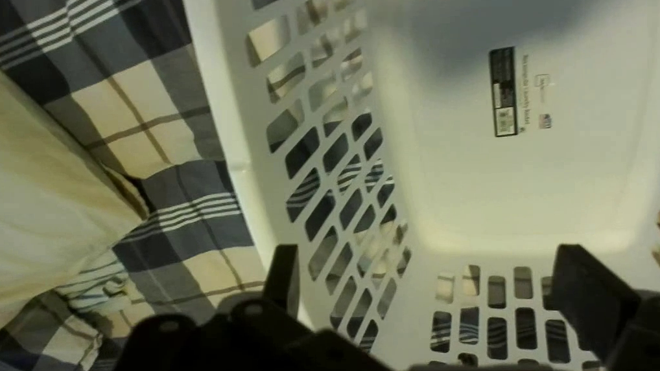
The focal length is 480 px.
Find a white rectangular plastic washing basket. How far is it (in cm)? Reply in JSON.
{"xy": [481, 112], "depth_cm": 52.6}
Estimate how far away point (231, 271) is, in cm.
77.7
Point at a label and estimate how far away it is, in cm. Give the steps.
Position in the image: (501, 56)
Endpoints: (501, 48), (507, 135)
Span in pixels = √((507 - 501)² + (135 - 48)²) = 87 px
Actual span ≈ 9.6 cm
Distance = focal length · actual span / span in pixels = 480 · 9.6 / 87 = 53.0 cm
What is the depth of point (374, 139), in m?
0.561
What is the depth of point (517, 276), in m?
0.607
